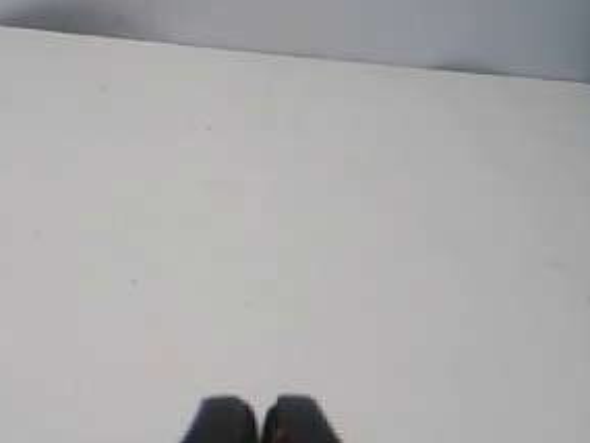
The camera is separated from the spot at pixel (177, 396) by 0.400 m.
Between the spot at pixel (104, 299) and the spot at pixel (191, 119), the more distant from the lens is the spot at pixel (191, 119).
The segment joining the spot at pixel (177, 396) and the spot at pixel (19, 123) has a length of 0.248 m.
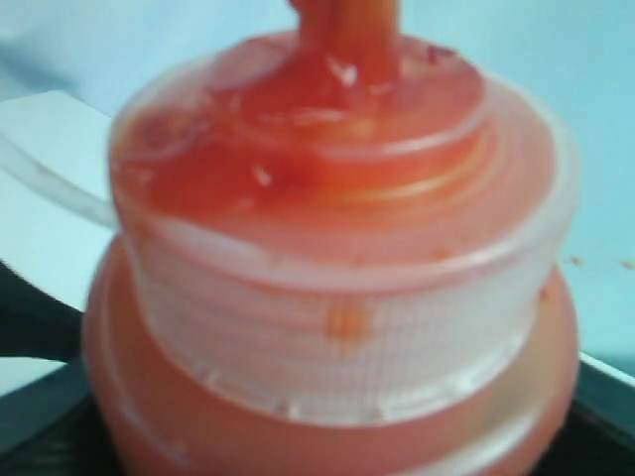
The camera is separated from the spot at pixel (47, 207) by 0.619 m.
Between the spot at pixel (585, 278) and the spot at pixel (81, 43), the more distant from the lens is the spot at pixel (81, 43).
The segment joining the spot at pixel (601, 307) and the spot at pixel (81, 43) has a length of 0.847 m.
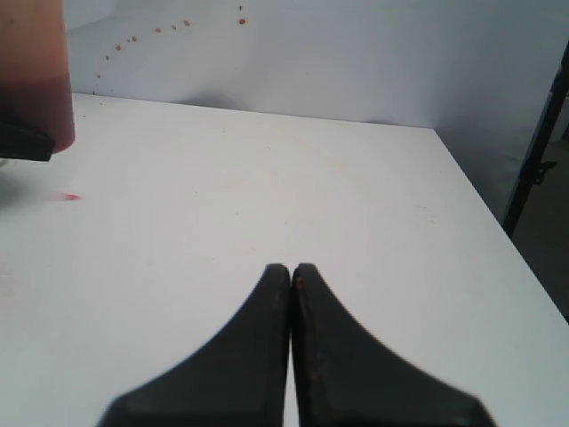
The camera is separated from the spot at pixel (226, 87) by 0.705 m.
Between the spot at pixel (332, 334) and the spot at pixel (87, 129), the more distant from the lens is the spot at pixel (87, 129).
The segment joining the spot at pixel (460, 125) and the spot at pixel (378, 105) has a length of 0.140 m.
